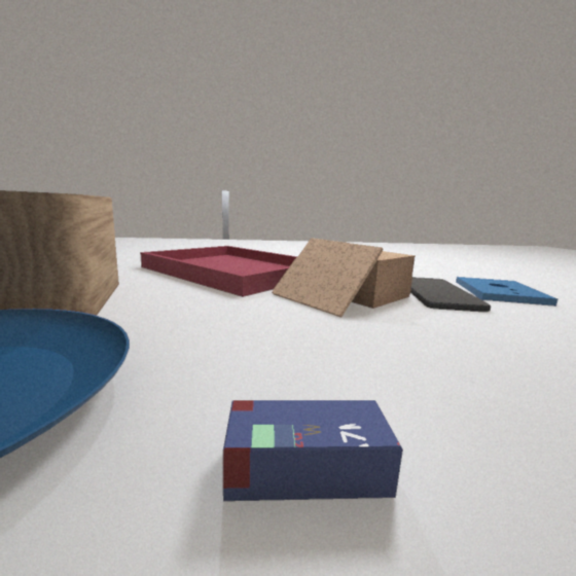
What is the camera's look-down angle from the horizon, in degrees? 14 deg
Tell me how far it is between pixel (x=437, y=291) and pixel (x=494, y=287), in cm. 10 cm
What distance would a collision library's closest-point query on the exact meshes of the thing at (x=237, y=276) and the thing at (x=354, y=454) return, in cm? 25 cm
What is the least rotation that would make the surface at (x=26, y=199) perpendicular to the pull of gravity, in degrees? 90 deg
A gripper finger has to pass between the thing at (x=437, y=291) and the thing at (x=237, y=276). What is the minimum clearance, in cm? 11 cm
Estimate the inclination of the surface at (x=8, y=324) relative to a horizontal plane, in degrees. 31 deg
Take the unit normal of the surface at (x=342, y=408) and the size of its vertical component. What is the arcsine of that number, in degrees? 90 deg
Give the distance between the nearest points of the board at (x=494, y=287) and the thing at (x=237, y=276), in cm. 21 cm
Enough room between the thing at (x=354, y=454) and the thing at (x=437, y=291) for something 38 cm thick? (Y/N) N
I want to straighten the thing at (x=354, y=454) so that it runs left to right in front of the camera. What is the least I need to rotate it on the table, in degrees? 4 deg
